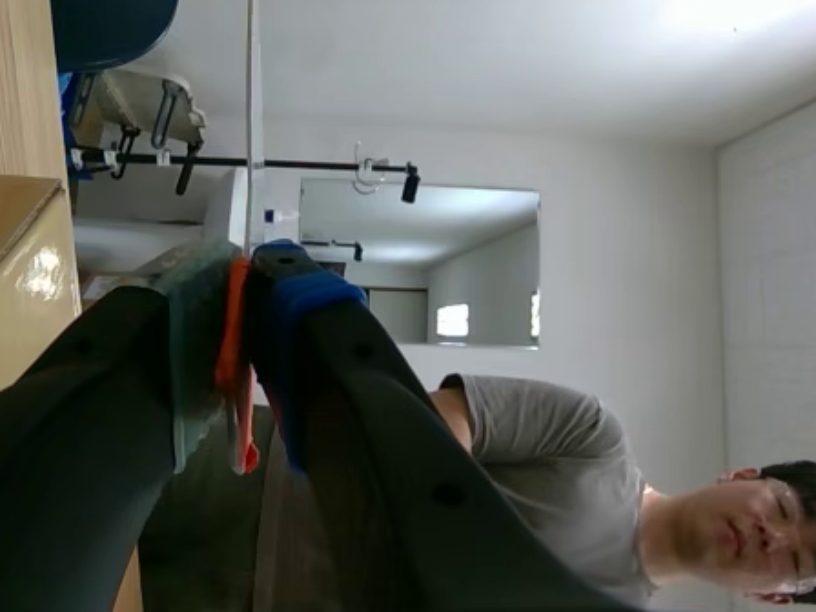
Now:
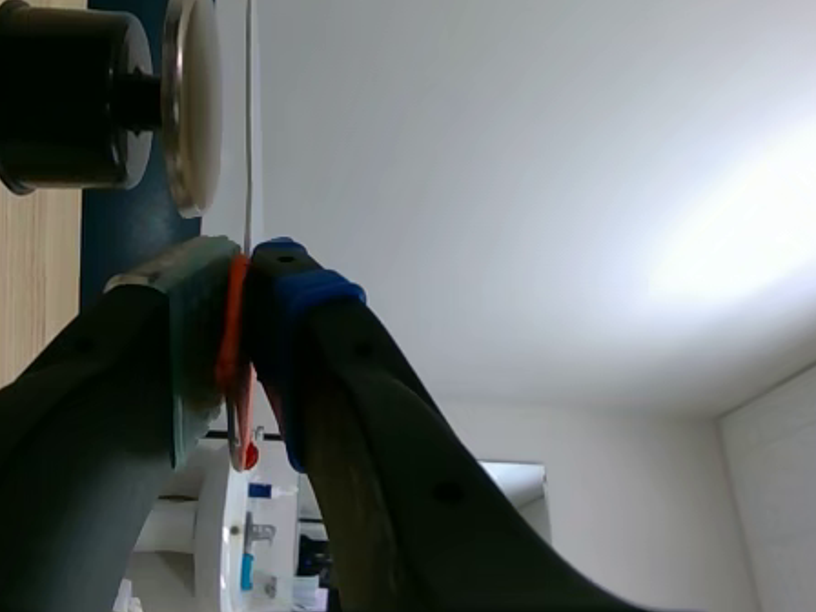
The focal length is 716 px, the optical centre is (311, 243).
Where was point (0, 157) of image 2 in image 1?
moved
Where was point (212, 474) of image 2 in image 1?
[214, 202]
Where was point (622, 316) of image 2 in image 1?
[636, 41]
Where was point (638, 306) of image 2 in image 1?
[655, 31]
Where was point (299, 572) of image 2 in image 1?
hidden
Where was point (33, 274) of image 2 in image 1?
out of view
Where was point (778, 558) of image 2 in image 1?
[748, 277]
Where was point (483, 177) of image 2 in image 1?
out of view
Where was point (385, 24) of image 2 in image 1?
out of view
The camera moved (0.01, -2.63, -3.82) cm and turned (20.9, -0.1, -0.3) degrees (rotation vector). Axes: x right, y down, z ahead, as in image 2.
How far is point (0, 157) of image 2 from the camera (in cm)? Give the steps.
Match in image 1: it moved, so can't triangulate
Depth ≈ 13.7 cm
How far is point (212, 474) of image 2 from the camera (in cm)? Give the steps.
Match in image 1: (214, 202)
Lens distortion: small
Without the rotation = (214, 202) rotated by (-20.9, 0.1, 0.3) degrees = (210, 470)
Parallax in y = 470 − 474 = -4 px, too small to triangulate
Depth ≈ 223.0 cm
